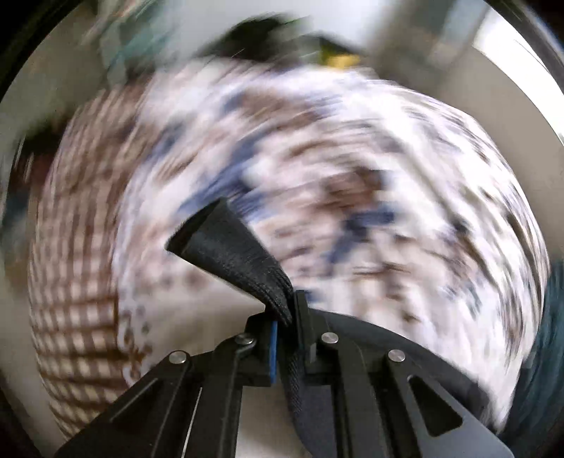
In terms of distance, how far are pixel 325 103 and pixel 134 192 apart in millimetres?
364

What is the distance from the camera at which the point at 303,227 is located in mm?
232

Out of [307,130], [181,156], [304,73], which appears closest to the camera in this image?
[181,156]

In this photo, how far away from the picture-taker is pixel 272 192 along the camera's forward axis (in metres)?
0.243

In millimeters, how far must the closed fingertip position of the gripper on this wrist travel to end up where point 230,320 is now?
74

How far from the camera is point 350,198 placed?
26.2 cm

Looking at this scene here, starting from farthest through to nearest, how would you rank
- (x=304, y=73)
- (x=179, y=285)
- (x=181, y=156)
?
(x=304, y=73) > (x=181, y=156) > (x=179, y=285)

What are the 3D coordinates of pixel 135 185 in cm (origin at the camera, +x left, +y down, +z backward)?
(17.5, -6.2, -20.8)

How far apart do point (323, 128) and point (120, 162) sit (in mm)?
310

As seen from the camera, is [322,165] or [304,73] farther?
[304,73]

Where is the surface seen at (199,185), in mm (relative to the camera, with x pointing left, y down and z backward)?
(95, -60, -226)

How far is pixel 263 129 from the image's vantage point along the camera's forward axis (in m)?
0.285

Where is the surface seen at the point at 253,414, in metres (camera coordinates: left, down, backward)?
(0.027, 0.156, -0.144)

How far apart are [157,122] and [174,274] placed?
0.783ft

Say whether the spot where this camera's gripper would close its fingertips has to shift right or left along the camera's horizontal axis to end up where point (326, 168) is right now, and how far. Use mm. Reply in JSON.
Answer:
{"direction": "right", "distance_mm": 58}

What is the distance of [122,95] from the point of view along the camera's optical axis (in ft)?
0.917

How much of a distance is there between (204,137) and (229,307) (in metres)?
0.219

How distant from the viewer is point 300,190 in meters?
0.252

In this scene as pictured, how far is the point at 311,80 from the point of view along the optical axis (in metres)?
0.404

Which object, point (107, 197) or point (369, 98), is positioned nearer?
point (107, 197)

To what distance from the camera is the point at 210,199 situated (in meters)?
0.222

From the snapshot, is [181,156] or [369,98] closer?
[181,156]

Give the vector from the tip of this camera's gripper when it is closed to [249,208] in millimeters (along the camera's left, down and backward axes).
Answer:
(36, -66, -97)

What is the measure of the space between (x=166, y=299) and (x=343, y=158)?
286 millimetres

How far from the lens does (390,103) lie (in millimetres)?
443

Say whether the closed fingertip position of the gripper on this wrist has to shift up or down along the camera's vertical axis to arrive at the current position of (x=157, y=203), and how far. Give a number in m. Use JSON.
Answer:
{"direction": "up", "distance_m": 0.073}
